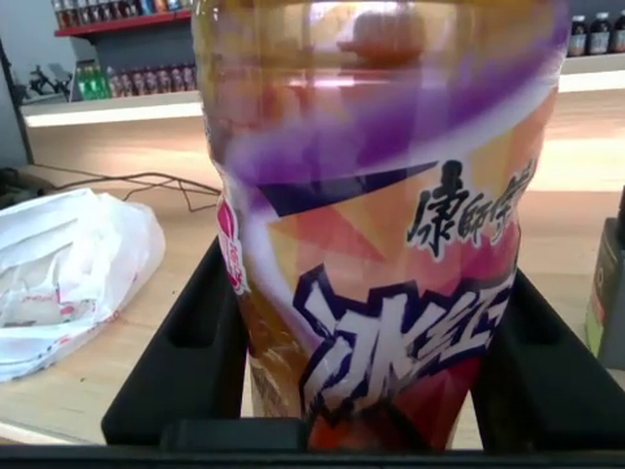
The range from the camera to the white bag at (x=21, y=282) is 475mm.
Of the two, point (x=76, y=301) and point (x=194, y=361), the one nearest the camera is point (x=194, y=361).
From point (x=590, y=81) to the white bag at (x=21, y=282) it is 650mm.
